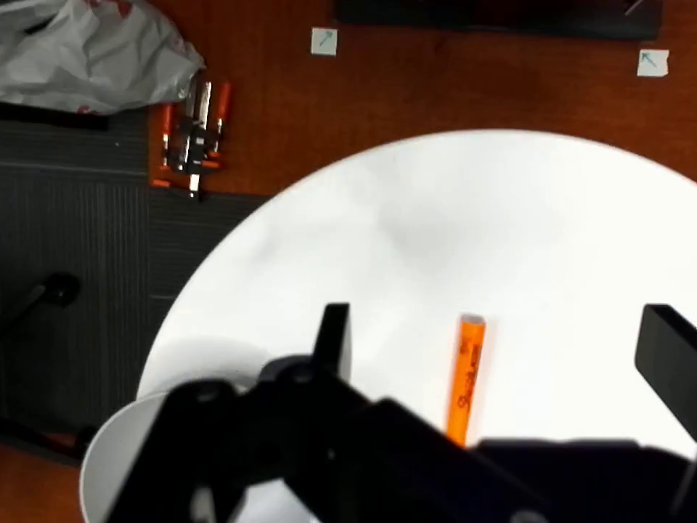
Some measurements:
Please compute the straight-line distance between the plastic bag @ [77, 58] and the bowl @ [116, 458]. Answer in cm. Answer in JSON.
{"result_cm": 76.8}
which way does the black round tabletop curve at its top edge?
It's white, not black; it curves upward.
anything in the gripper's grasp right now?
No, the jaws are open and don't appear to be holding anything.
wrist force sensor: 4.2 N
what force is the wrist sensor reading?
The wrist force sensor reads 4.2 N.
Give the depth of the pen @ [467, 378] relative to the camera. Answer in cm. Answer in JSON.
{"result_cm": 41.6}
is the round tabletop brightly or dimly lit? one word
Brightly
